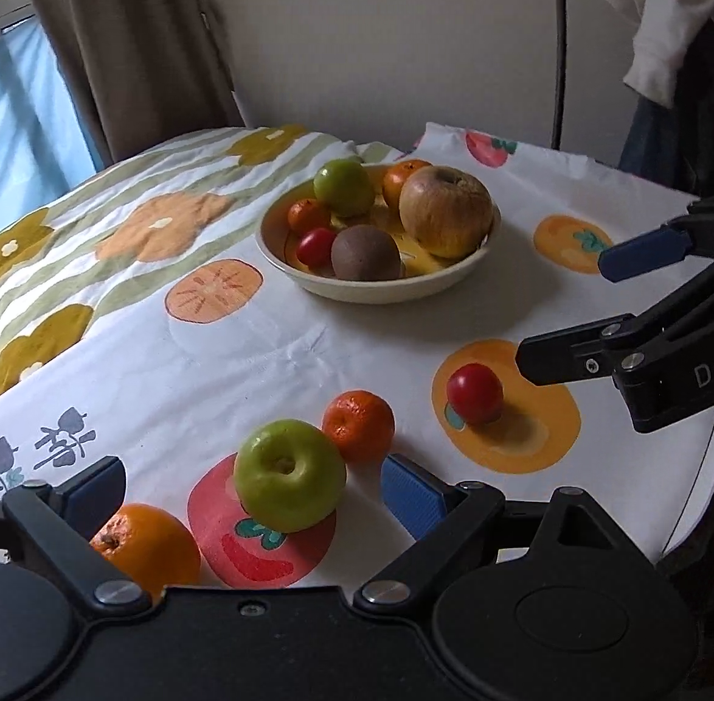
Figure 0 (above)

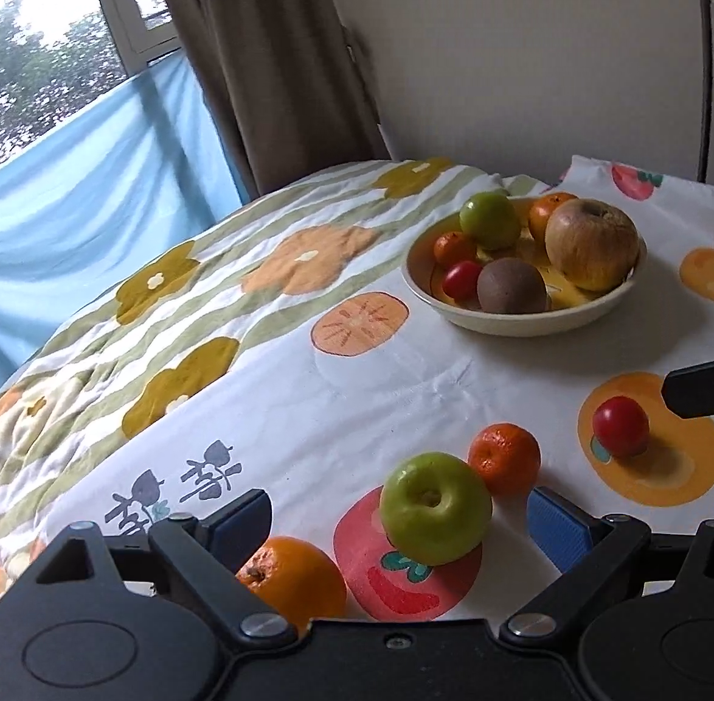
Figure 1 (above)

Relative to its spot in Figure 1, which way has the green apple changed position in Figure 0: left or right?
left
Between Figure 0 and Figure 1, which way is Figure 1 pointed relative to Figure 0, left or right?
left
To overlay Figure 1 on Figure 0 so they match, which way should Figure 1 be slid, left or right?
left
